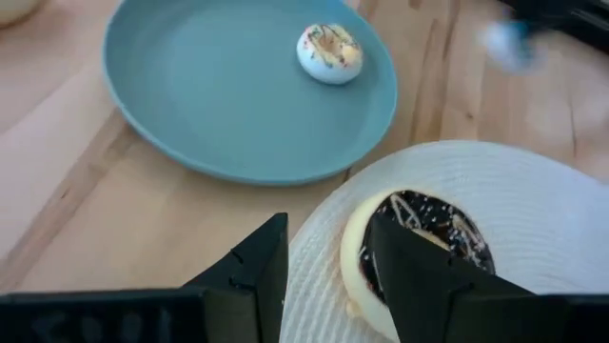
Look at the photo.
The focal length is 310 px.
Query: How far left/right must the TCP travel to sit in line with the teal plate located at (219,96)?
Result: left: 0.070 m
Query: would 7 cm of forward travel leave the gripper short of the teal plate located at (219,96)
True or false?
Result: true
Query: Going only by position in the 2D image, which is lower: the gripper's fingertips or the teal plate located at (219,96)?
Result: the gripper's fingertips
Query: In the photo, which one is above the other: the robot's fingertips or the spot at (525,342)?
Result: the robot's fingertips
